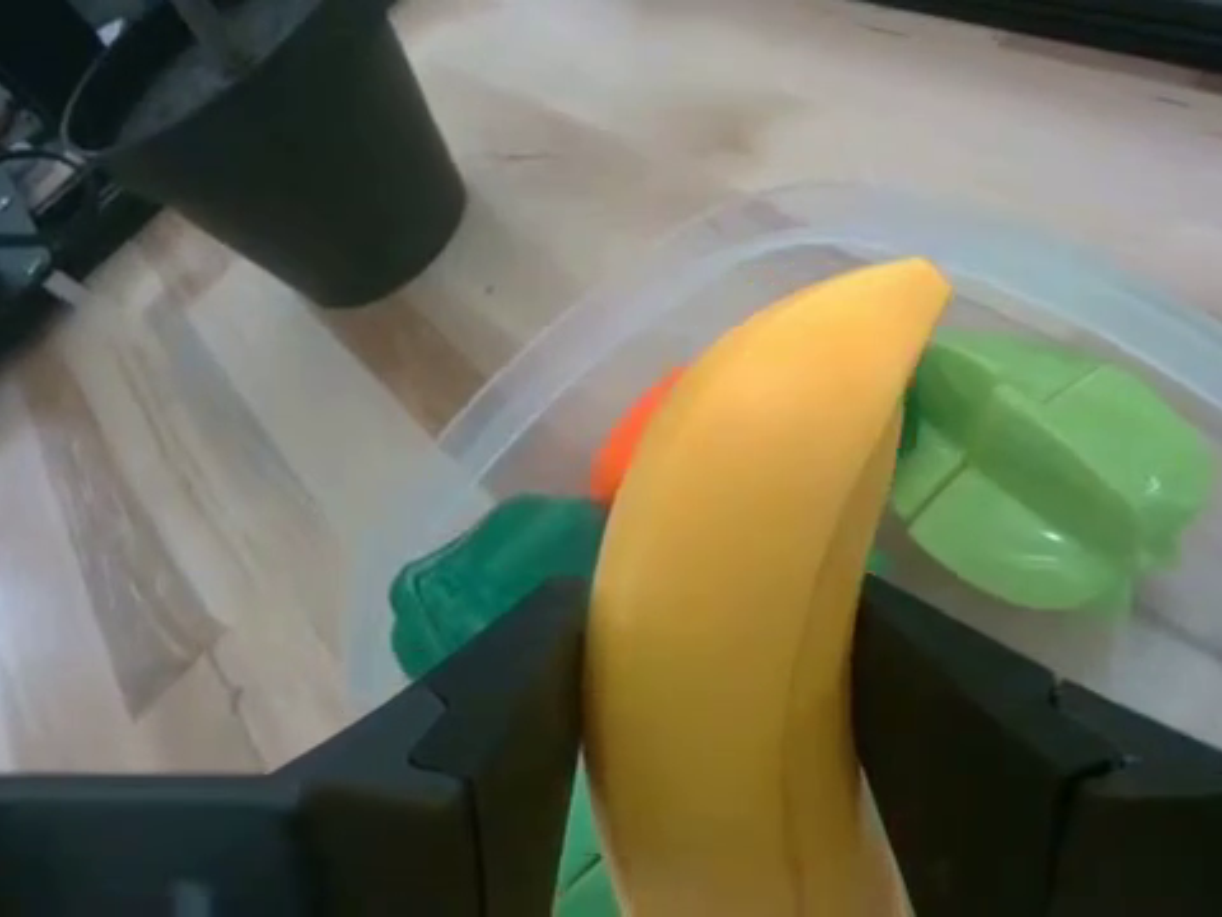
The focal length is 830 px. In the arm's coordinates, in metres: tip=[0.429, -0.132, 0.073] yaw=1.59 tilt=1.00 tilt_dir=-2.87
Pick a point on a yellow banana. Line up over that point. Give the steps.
Yellow banana: pixel (759, 551)
Going straight down, the gripper lands at: (713, 605)
Error right in the image ≈ 0.012 m
Error up in the image ≈ -0.005 m (measured parallel to the ground, though from here the point appears above the landing spot)
Image right, in the arm's axes = (cos(yaw), sin(yaw)) = (cos(1.59), sin(1.59)) = (-0.019, 1.000)
Image up, in the arm's axes = (-sin(yaw), cos(yaw)) = (-1.000, -0.019)
Move = error right × image right + error up × image up = 0.012 × (-0.019, 1.000) + (-0.005) × (-1.000, -0.019) = (0.005, 0.012) m
New position = tip + move = (0.429, -0.132) + (0.005, 0.012) = (0.434, -0.120) m
Distance to move = √(0.005² + 0.012²) = 0.013 m
Lined up before the move (within 0.02 m)? 0.013 < 0.02, so yes
